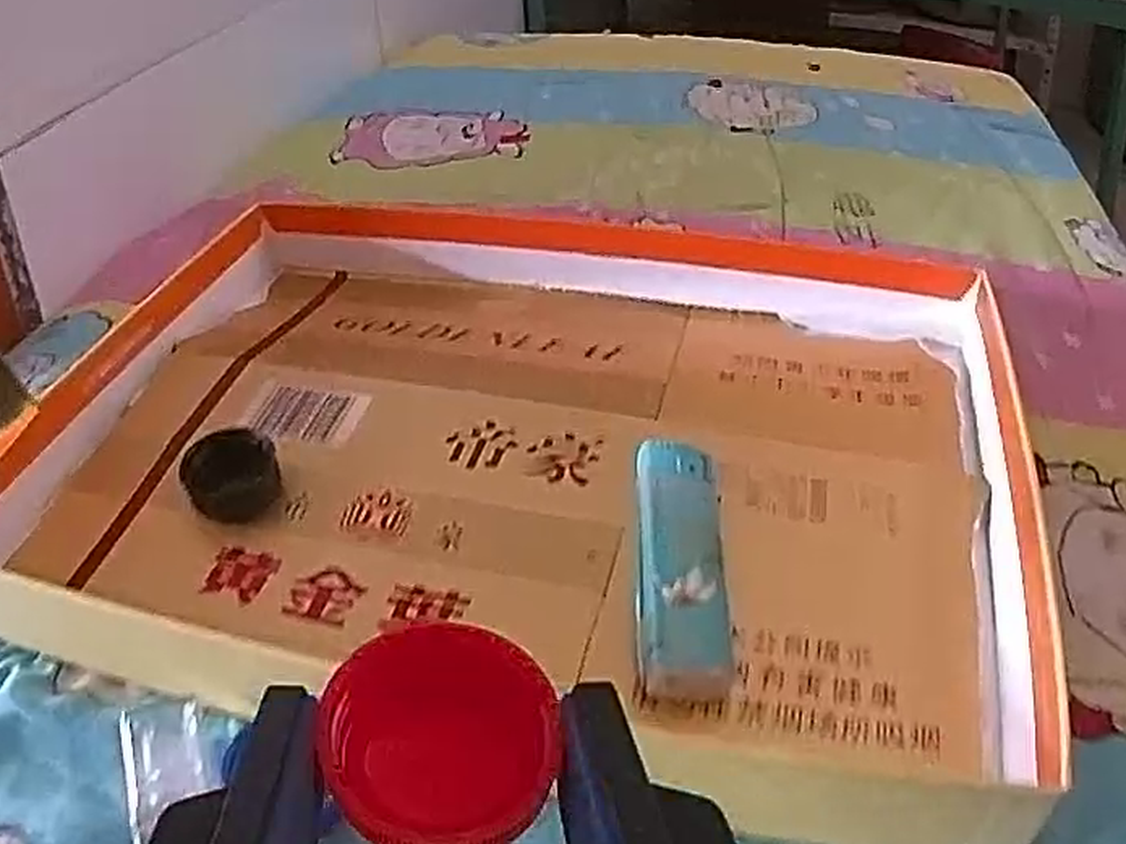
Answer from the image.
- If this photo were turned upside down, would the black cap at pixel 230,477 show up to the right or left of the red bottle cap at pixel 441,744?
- right
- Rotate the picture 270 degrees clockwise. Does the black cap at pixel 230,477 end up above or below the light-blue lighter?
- below
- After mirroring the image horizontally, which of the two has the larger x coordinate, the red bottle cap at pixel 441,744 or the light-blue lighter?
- the red bottle cap
